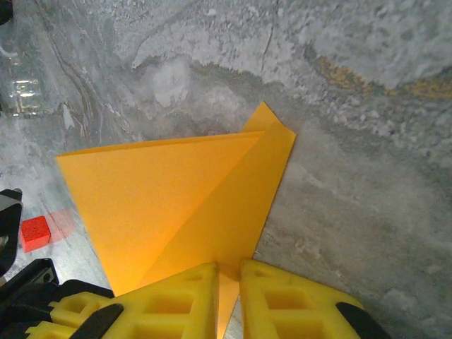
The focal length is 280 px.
Input: displacement to the paper at 167,207, fingertip origin, gripper axes
Output: 22 millimeters left, 19 millimeters up, 12 millimeters forward.
Input: Which way, and how far, should the hand shift sideways to be centered on the small red block at 35,232?
Output: 252 millimeters left.
Input: Compute the depth of the small red block at 35,232 in camera coordinates.
Output: 359 millimeters.
